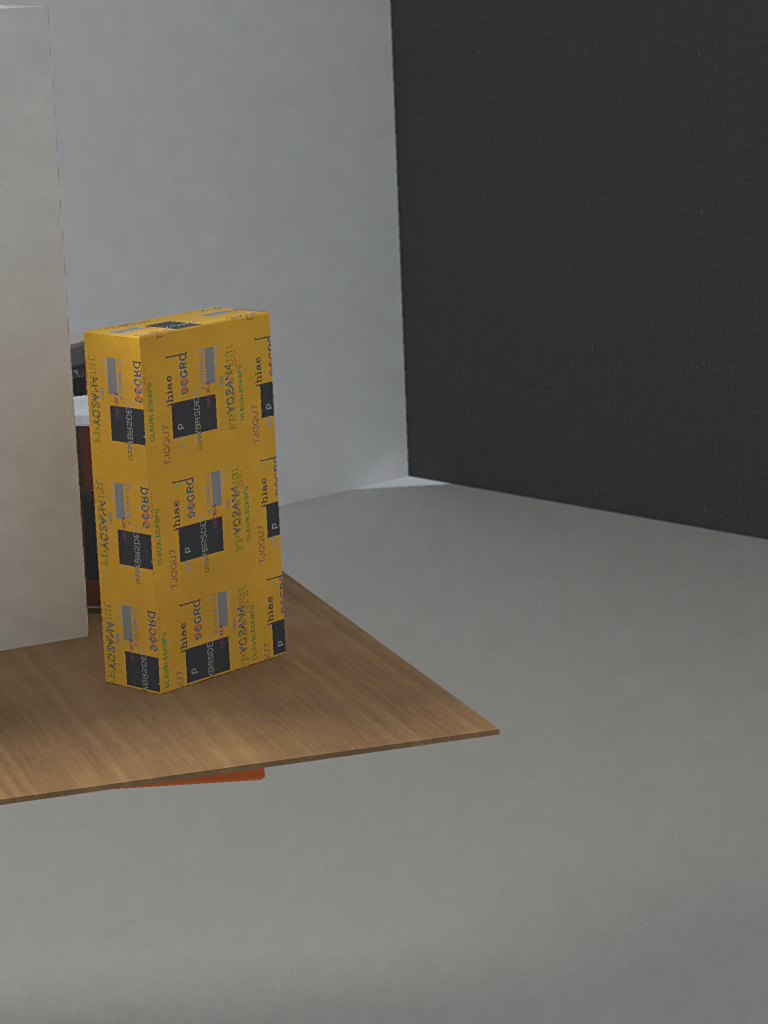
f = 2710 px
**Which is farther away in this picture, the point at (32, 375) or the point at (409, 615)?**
The point at (409, 615).

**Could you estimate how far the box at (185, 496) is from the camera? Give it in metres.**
Roughly 1.32 m.

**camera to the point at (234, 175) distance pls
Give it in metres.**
Roughly 5.78 m.

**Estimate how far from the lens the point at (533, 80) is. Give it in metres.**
Roughly 5.74 m.

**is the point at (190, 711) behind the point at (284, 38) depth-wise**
No.

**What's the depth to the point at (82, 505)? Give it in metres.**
Roughly 1.47 m.

